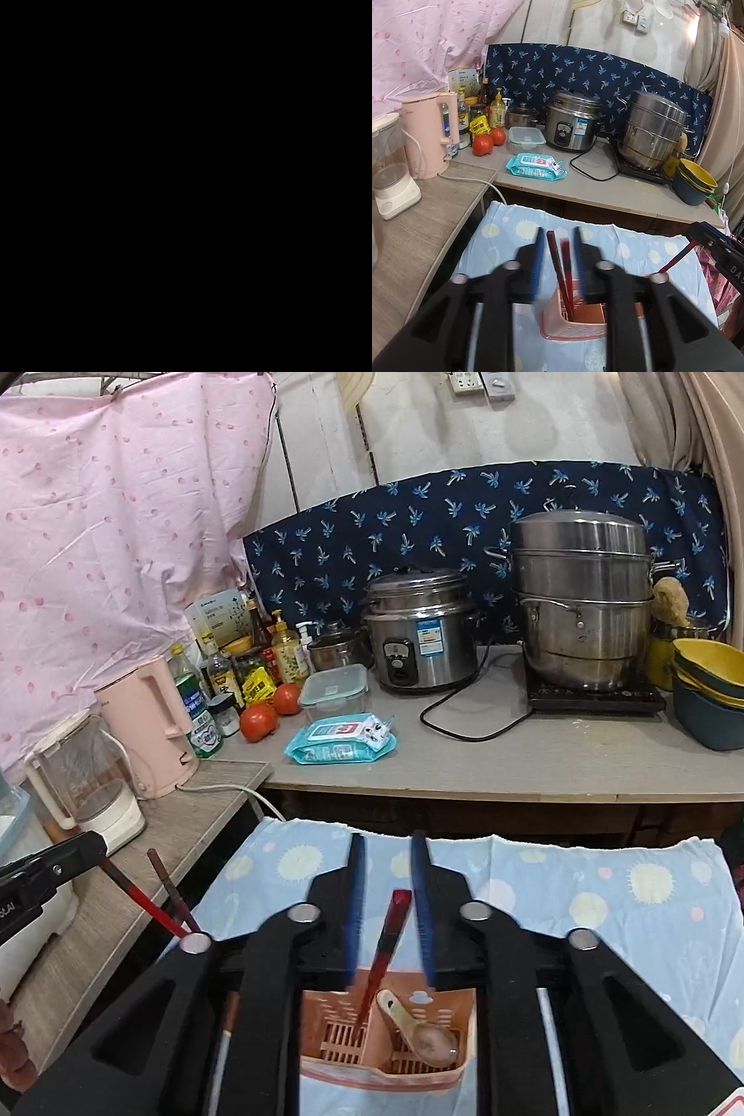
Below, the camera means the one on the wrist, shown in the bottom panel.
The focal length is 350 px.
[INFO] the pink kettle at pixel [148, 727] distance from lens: 549 mm.
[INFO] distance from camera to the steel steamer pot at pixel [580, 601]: 466 mm.
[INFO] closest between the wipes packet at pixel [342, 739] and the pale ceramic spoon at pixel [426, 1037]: The pale ceramic spoon.
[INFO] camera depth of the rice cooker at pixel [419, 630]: 690 mm.
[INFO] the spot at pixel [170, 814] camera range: 538 mm.
